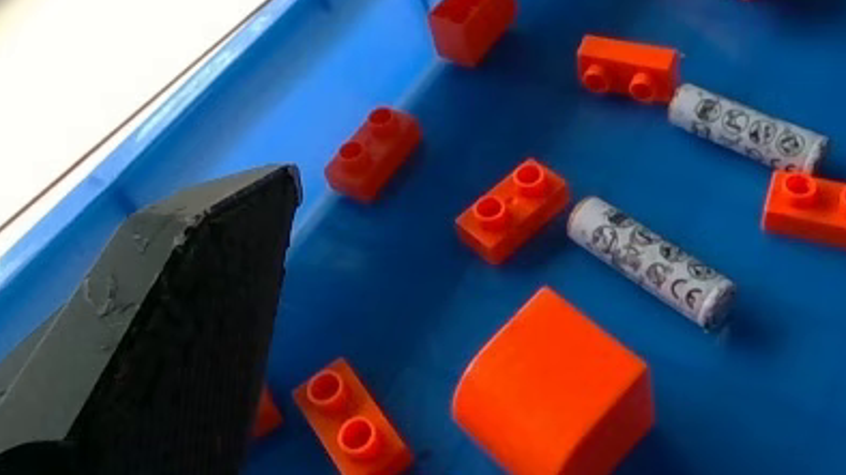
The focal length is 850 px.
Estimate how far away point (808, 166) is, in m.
0.230
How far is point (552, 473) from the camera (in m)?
0.165
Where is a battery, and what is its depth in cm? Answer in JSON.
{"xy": [602, 228], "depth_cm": 22.4}
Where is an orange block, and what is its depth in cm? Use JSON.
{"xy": [348, 422], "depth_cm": 19.4}
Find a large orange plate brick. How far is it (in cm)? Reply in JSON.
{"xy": [552, 396], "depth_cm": 17.3}
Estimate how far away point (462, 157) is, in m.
0.261
